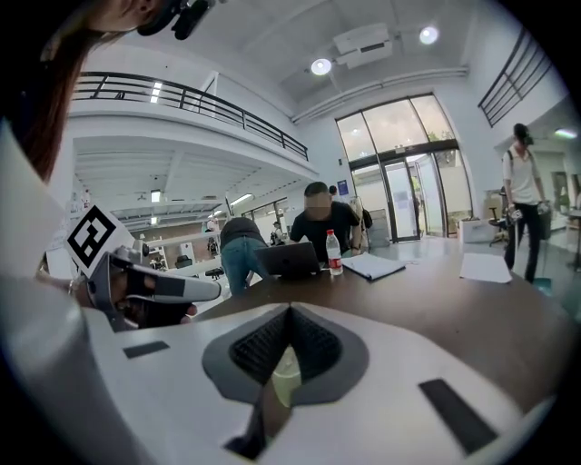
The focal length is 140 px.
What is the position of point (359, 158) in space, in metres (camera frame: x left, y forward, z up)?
(-1.927, 3.418, 2.178)

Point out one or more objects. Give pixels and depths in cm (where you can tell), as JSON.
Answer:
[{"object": "clear bottle", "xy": [333, 252]}, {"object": "notebook", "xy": [374, 265], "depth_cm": 59.7}, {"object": "seated person", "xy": [320, 222]}]

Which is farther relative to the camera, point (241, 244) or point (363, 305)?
point (241, 244)

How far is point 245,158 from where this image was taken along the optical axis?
2.047 metres

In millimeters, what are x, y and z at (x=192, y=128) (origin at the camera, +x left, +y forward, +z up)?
(1303, 1293, 1388)

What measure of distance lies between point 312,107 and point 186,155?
12.337ft

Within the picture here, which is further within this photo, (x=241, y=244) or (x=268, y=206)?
(x=268, y=206)

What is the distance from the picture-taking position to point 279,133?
305.8cm

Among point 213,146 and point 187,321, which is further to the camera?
point 213,146

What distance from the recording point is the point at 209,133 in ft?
4.850

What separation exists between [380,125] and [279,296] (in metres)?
4.837

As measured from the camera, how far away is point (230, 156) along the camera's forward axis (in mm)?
1884

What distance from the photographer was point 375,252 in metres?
2.966

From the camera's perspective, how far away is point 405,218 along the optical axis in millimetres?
3028

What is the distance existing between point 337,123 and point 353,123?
512 millimetres

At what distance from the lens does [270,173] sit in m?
3.288

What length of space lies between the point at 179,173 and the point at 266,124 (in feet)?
7.056

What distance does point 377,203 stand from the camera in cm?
336.6
